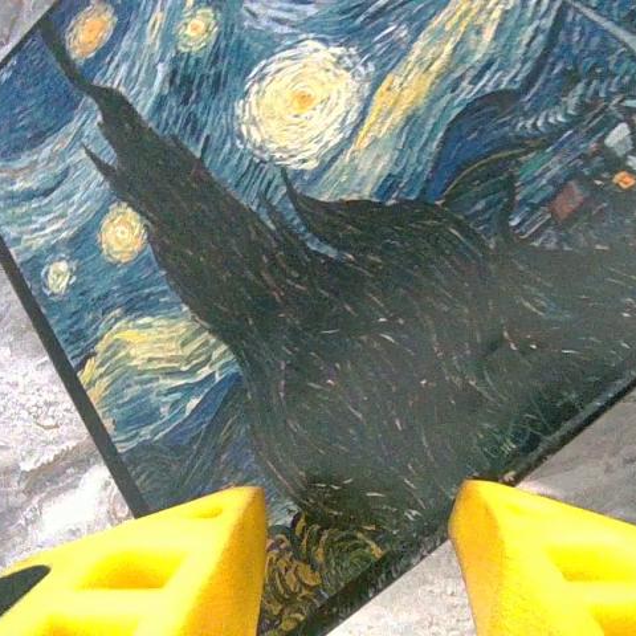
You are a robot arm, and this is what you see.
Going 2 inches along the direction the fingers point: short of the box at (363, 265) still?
no

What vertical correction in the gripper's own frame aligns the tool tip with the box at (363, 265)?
1.5 inches up

